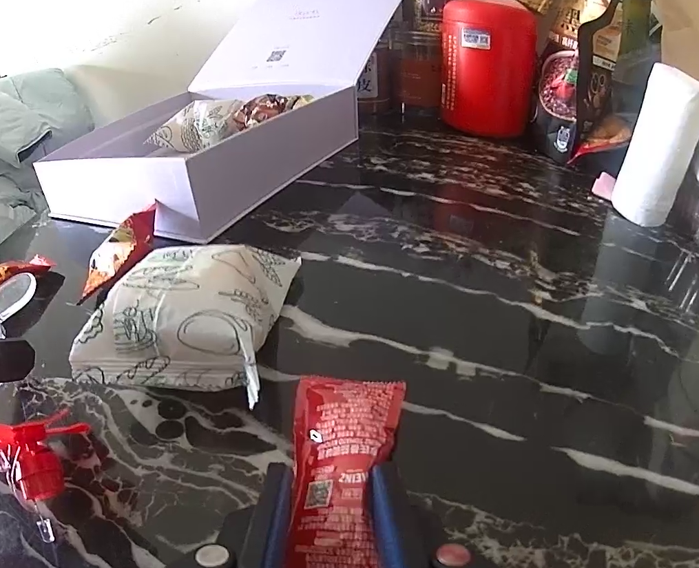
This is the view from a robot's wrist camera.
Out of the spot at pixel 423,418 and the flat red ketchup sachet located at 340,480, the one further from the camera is the spot at pixel 423,418.
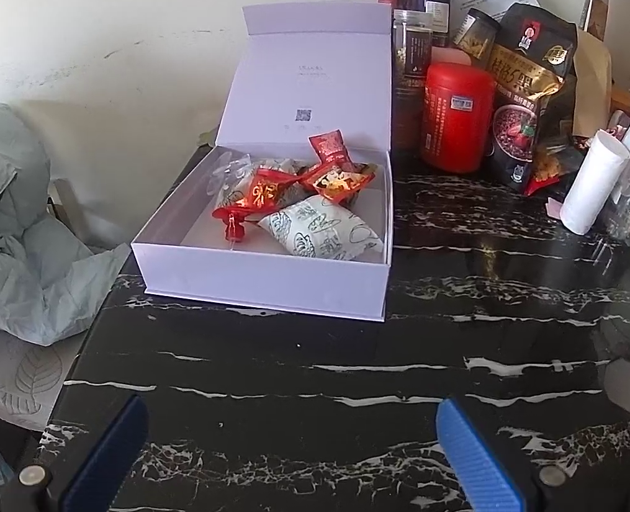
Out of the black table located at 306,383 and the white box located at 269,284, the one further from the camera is the white box.
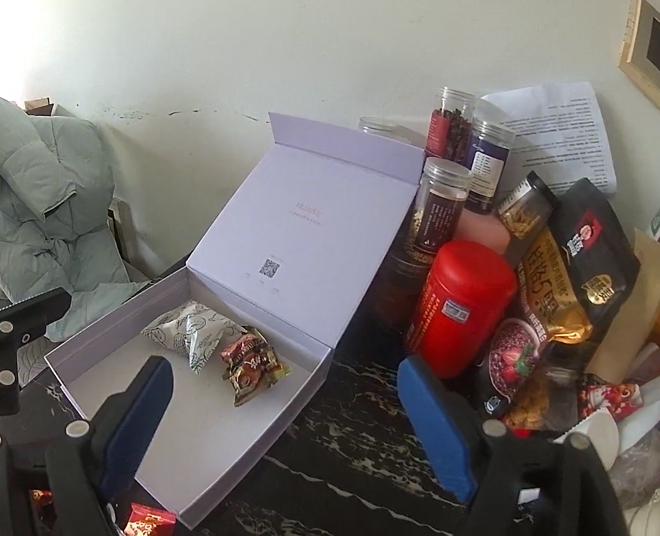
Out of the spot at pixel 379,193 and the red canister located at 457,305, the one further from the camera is the spot at pixel 379,193.
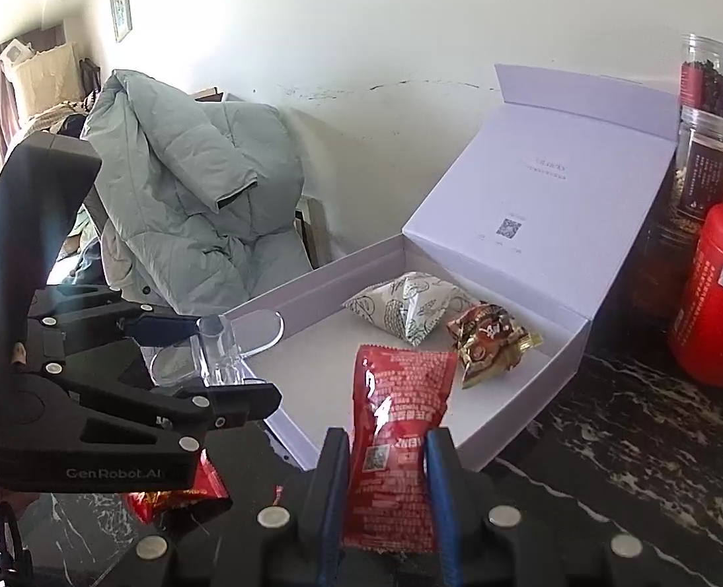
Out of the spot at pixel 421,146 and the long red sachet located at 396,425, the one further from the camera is the spot at pixel 421,146.
